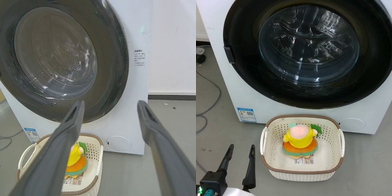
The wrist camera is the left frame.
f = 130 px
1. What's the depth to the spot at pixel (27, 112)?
0.633 meters.
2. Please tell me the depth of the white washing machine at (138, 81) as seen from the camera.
0.409 meters.
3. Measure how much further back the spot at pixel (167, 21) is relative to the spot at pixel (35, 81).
0.175 meters.
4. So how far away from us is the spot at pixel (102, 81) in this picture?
0.422 meters.
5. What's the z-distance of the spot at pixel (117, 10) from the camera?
0.330 meters.
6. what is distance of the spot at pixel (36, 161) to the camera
0.065 meters.
